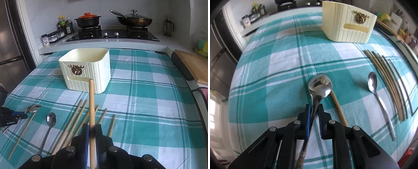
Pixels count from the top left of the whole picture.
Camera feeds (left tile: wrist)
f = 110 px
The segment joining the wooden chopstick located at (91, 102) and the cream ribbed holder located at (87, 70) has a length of 0.224 m.
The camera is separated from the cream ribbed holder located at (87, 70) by 0.349 m.
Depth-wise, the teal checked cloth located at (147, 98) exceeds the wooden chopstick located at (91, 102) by 0.227 m.
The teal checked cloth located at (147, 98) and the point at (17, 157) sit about 0.461 m from each other.
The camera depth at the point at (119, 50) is 0.722 m.
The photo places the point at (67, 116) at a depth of 0.327 m.
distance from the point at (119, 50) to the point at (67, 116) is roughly 0.556 m
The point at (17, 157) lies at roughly 0.196 m from the camera.
